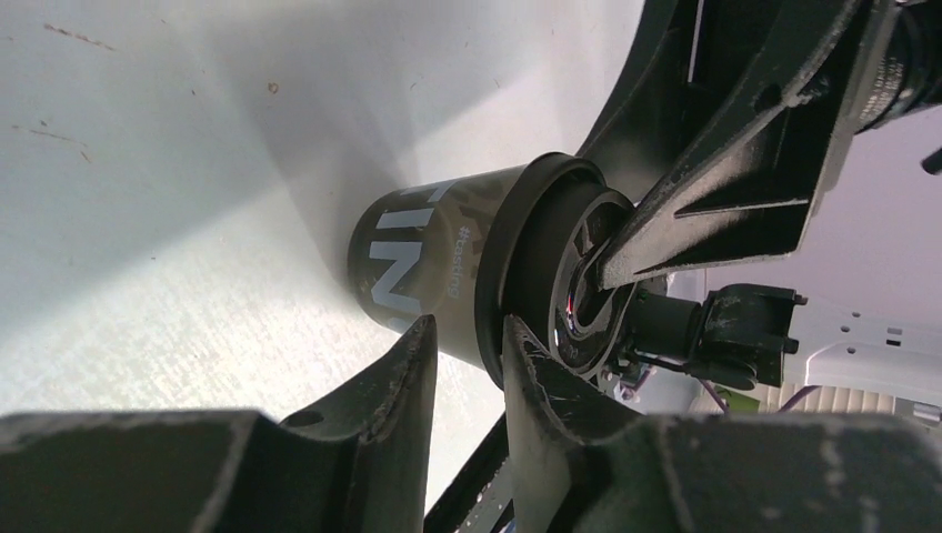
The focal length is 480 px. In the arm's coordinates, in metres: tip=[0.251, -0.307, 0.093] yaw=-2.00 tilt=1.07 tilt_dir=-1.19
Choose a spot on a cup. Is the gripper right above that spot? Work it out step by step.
Cup: at (422, 261)
Going straight down, the gripper lands at: (468, 325)
Gap right in the image ≈ 0.010 m (measured parallel to the ground, though from here the point appears left of the landing spot)
Gap up in the image ≈ 0.016 m
Image right, in the arm's axes = (cos(yaw), sin(yaw)) = (cos(-2.00), sin(-2.00)) = (-0.416, -0.909)
Image up, in the arm's axes = (-sin(yaw), cos(yaw)) = (0.909, -0.416)
Move = gap right × image right + gap up × image up = 0.010 × (-0.416, -0.909) + 0.016 × (0.909, -0.416) = (0.010, -0.016) m
New position = tip + move = (0.251, -0.307) + (0.010, -0.016) = (0.261, -0.323) m
Length of the move = √(0.010² + (-0.016)²) = 0.019 m
Lined up (within 0.02 m)? 0.019 < 0.02, so yes
